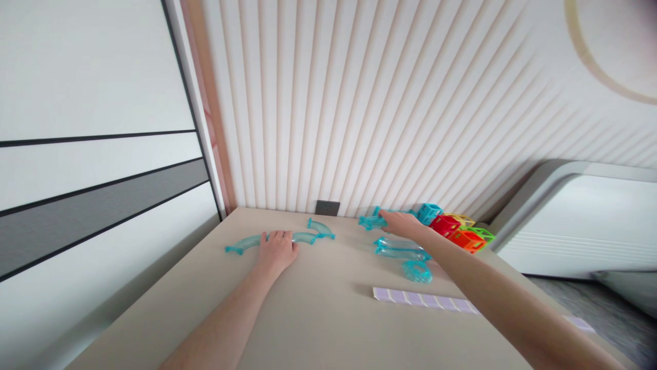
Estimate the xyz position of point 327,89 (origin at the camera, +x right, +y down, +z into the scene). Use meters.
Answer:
(0.009, -0.295, 0.394)

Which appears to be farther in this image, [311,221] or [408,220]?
[311,221]

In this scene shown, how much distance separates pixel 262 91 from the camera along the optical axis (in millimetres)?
403

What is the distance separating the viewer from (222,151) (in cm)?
51.2

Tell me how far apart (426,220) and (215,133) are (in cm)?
81.2

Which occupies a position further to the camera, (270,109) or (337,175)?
(337,175)

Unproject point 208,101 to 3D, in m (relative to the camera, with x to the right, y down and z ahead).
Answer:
(-0.304, -0.274, 0.420)

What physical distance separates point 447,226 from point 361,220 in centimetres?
27.4

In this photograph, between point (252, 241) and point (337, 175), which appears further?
point (337, 175)

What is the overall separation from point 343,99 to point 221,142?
0.397 m

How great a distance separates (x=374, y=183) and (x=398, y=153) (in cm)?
14.7

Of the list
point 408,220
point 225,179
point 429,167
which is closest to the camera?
point 408,220

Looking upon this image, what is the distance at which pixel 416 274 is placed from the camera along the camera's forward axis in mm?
402

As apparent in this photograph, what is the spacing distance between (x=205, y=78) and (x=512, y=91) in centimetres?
73.8

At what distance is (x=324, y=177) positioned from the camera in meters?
0.549

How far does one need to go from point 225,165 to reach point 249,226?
0.287 meters

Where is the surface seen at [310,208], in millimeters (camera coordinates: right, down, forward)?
(-54, 150, 638)

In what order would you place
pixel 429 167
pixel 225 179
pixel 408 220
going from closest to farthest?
pixel 408 220
pixel 429 167
pixel 225 179

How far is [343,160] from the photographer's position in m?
0.508

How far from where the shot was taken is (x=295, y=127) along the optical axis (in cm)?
45.2

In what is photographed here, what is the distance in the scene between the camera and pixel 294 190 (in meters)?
0.592

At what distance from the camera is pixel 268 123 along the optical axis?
0.450 metres

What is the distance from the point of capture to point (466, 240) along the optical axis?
1.374ft
